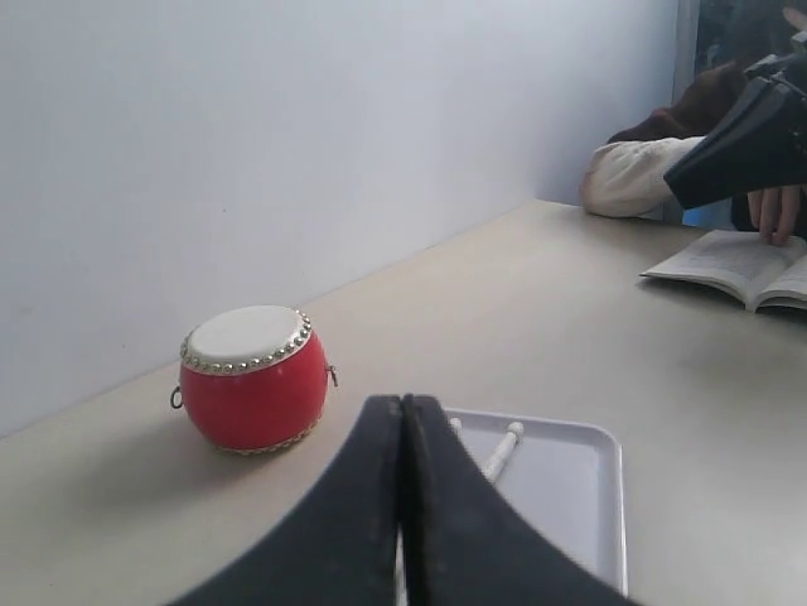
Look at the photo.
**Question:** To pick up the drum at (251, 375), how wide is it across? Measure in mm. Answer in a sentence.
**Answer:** The drum at (251, 375) is roughly 134 millimeters across.

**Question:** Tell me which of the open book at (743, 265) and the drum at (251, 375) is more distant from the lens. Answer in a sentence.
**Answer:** In this photo, of the open book at (743, 265) and the drum at (251, 375), the more distant one is the open book.

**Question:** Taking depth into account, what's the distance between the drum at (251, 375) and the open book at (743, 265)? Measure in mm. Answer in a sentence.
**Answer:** A straight line from the drum at (251, 375) to the open book at (743, 265) would be 608 millimeters long.

